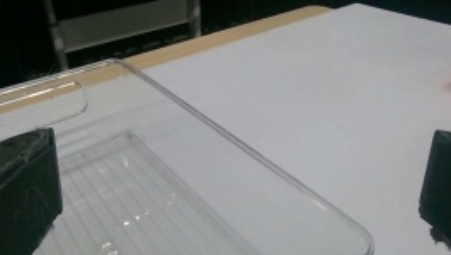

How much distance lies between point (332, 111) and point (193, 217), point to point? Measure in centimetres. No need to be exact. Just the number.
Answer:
21
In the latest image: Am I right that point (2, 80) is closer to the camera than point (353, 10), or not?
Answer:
no
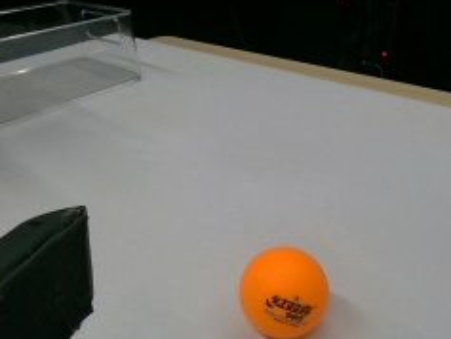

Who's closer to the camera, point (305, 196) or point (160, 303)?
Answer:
point (160, 303)
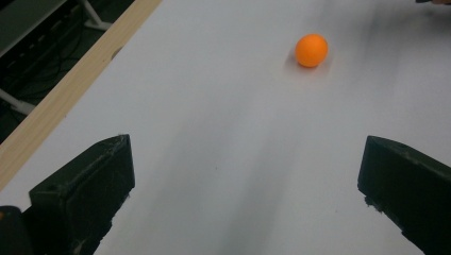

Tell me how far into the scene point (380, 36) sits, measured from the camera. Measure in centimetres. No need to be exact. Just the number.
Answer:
32
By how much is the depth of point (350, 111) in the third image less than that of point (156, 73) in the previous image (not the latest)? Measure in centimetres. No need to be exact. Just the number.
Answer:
26
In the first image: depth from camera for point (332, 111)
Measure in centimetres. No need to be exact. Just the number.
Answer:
41
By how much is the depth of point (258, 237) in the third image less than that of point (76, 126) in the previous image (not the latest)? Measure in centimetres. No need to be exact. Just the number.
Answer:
19
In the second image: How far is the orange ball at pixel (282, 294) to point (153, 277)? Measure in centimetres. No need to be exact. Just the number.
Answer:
9
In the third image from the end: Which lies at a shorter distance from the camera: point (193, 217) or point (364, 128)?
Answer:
point (193, 217)
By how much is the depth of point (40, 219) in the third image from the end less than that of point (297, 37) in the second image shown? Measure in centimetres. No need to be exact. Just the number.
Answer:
142
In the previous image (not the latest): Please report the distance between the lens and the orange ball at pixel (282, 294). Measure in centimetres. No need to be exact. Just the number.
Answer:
16
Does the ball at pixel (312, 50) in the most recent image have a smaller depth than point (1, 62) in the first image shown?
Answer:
yes
